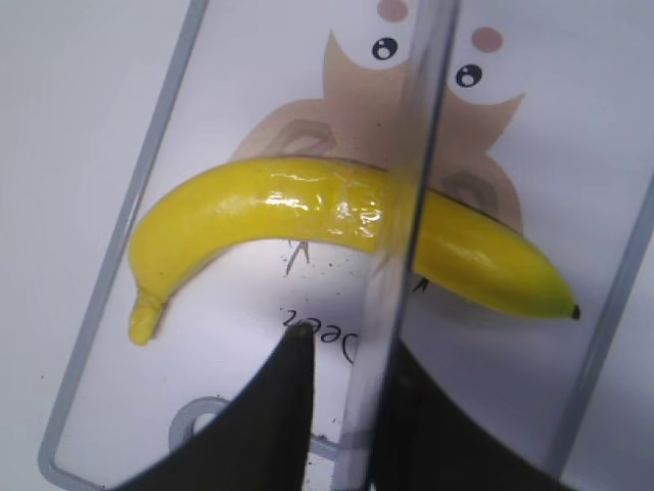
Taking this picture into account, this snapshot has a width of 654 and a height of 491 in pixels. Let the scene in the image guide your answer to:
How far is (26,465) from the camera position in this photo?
0.242 meters

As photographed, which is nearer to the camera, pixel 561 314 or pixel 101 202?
pixel 561 314

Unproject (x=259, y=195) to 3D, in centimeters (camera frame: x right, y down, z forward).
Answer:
(-2.7, -1.3, 19.6)

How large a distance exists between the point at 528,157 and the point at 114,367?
0.210 meters

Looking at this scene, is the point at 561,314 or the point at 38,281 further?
the point at 38,281

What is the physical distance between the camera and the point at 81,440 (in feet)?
0.776

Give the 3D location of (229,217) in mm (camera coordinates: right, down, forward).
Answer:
(-39, -4, 201)

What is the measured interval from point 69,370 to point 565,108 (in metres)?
0.252

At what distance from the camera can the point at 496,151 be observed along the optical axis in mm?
221

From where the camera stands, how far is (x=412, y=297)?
22.4 centimetres

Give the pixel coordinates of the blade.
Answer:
(409, 153)

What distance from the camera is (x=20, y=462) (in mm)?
242

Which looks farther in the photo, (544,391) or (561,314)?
(544,391)

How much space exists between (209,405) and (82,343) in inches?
2.61

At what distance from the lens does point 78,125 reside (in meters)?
0.236

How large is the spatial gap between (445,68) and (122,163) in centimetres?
15.2

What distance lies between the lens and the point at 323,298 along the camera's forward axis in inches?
8.94

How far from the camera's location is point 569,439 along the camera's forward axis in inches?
8.81
